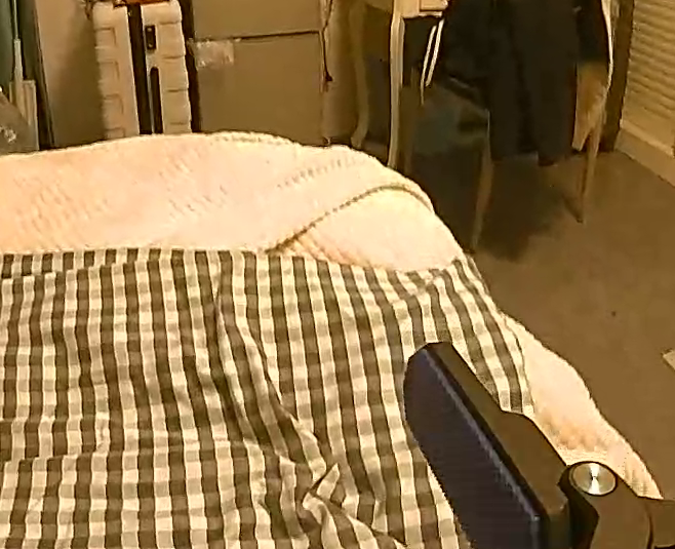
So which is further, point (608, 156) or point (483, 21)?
point (608, 156)
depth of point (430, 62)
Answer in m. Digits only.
1.8
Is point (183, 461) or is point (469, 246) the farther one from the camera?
point (469, 246)
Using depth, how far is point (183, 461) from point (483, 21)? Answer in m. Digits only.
1.4
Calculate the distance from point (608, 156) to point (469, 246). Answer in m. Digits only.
1.0
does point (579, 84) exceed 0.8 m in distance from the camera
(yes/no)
Yes.
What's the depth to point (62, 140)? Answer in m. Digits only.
2.2
